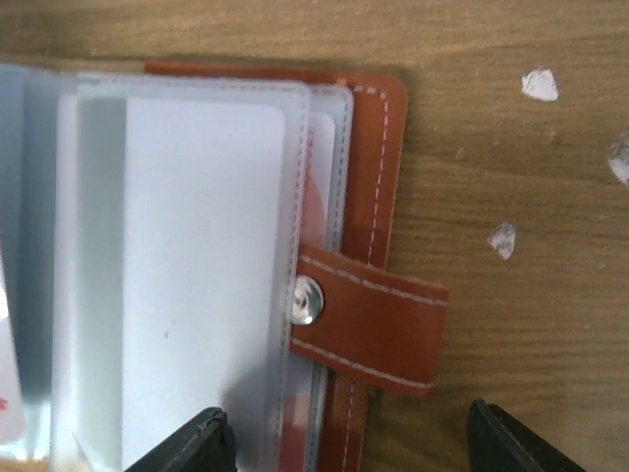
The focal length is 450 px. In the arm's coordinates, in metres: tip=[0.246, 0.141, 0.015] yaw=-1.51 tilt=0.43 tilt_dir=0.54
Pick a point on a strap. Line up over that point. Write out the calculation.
Strap: at (377, 332)
Spot straight below the gripper: (353, 427)
Offset right in the picture: about 0.006 m
Offset up in the picture: about 0.024 m
Picture right, in the arm's axes = (cos(yaw), sin(yaw)) = (cos(-1.51), sin(-1.51)) = (0.061, -0.998)
Picture up, in the arm's axes = (-sin(yaw), cos(yaw)) = (0.998, 0.061)
Move = offset right * picture right + offset up * picture up = 0.006 * (0.061, -0.998) + 0.024 * (0.998, 0.061) = (0.024, -0.005) m
Goal = tip + move = (0.246, 0.141) + (0.024, -0.005) = (0.270, 0.136) m
Distance to move = sqrt(0.024^2 + (-0.005)^2) = 0.025 m
Already lined up (within 0.02 m)? 0.025 >= 0.02, so no
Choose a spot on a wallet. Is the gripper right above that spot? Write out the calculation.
Wallet: at (195, 211)
Spot straight below the gripper: (353, 427)
Offset right in the picture: about -0.031 m
Offset up in the picture: about 0.047 m
Picture right, in the arm's axes = (cos(yaw), sin(yaw)) = (cos(-1.51), sin(-1.51)) = (0.061, -0.998)
Picture up, in the arm's axes = (-sin(yaw), cos(yaw)) = (0.998, 0.061)
Move = offset right * picture right + offset up * picture up = -0.031 * (0.061, -0.998) + 0.047 * (0.998, 0.061) = (0.045, 0.034) m
Goal = tip + move = (0.246, 0.141) + (0.045, 0.034) = (0.291, 0.175) m
Distance to move = sqrt(0.045^2 + 0.034^2) = 0.056 m
Lined up (within 0.02 m)? 0.056 >= 0.02, so no
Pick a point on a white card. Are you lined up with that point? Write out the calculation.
White card: at (1, 414)
Spot straight below the gripper: (353, 427)
Offset right in the picture: about -0.076 m
Offset up in the picture: about 0.004 m
Picture right, in the arm's axes = (cos(yaw), sin(yaw)) = (cos(-1.51), sin(-1.51)) = (0.061, -0.998)
Picture up, in the arm's axes = (-sin(yaw), cos(yaw)) = (0.998, 0.061)
Move = offset right * picture right + offset up * picture up = -0.076 * (0.061, -0.998) + 0.004 * (0.998, 0.061) = (-0.001, 0.076) m
Goal = tip + move = (0.246, 0.141) + (-0.001, 0.076) = (0.245, 0.217) m
Distance to move = sqrt((-0.001)^2 + 0.076^2) = 0.076 m
Lined up (within 0.02 m)? 0.076 >= 0.02, so no
